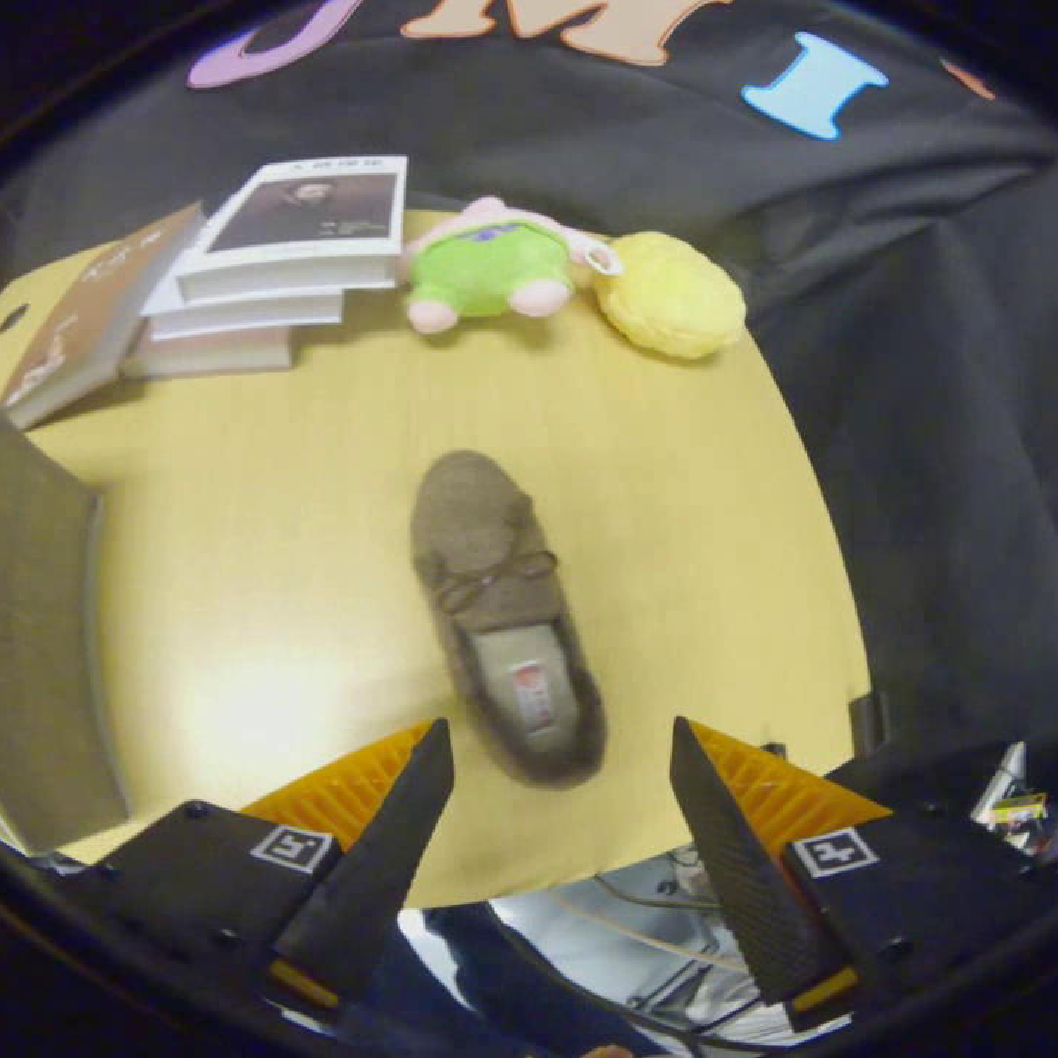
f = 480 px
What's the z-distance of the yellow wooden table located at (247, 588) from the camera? Approx. 26.2 cm.
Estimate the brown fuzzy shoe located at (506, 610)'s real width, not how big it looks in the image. Approx. 7.4 cm.
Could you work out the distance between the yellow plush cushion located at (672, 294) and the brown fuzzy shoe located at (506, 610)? Approx. 38.6 cm.
